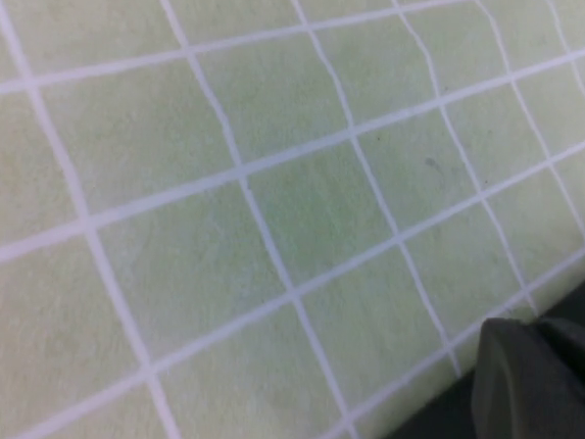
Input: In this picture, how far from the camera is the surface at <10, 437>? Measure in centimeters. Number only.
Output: 14
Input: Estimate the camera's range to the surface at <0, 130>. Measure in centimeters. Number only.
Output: 16
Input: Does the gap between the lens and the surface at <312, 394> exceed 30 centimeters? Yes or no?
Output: No
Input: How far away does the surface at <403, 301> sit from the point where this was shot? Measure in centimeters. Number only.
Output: 20
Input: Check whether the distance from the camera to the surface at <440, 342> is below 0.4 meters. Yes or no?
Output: Yes
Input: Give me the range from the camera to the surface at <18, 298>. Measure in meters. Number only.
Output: 0.15
